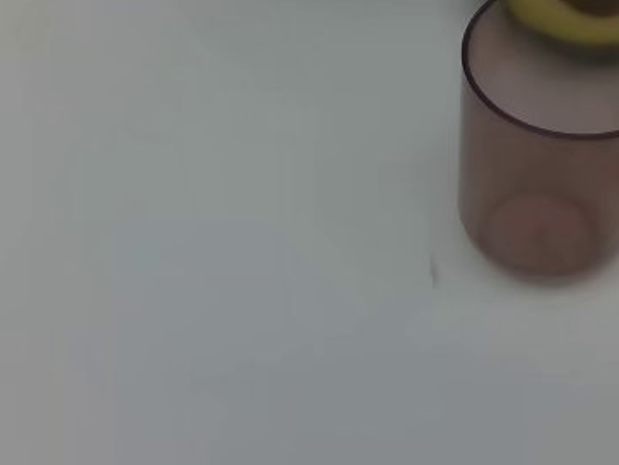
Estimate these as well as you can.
* **spatial distance the cup at pixel x=571, y=135 to the surface at x=537, y=247:** 2.5 inches
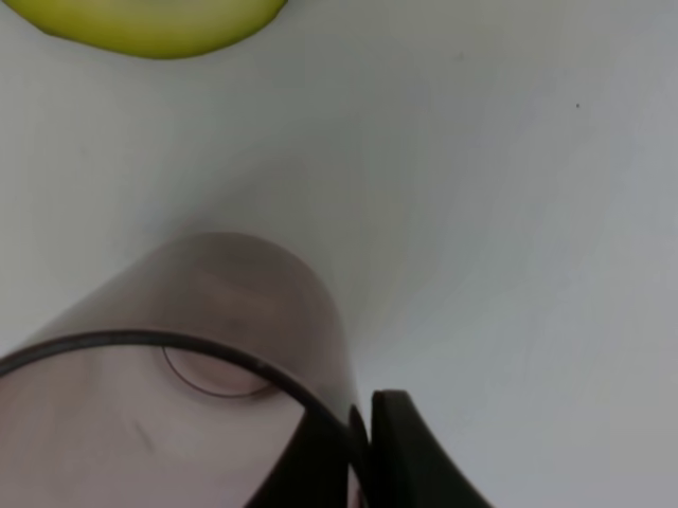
* **spatial distance the surface at x=483, y=206 to the surface at x=333, y=69:** 2.1 inches
